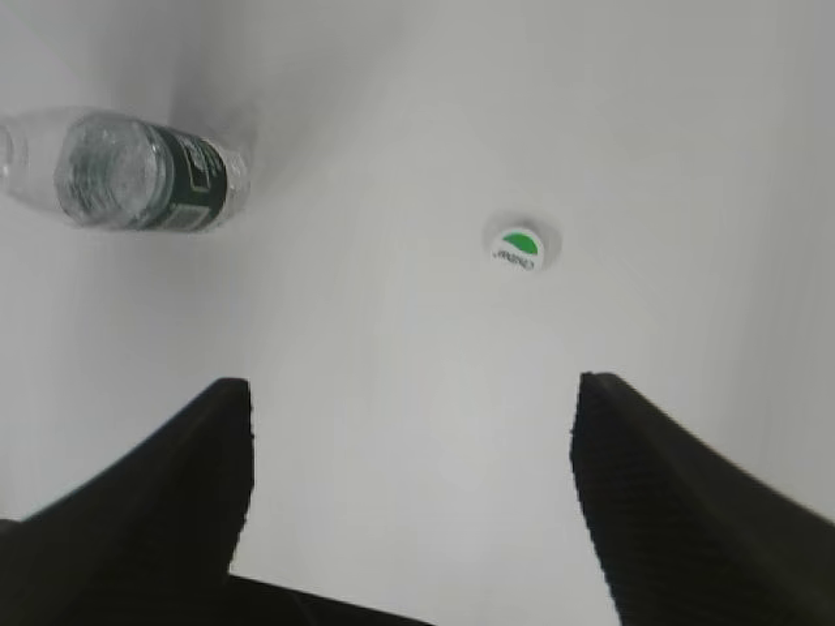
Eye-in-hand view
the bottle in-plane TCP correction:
5.1 inches left, 0.2 inches up
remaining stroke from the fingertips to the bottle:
7.0 inches
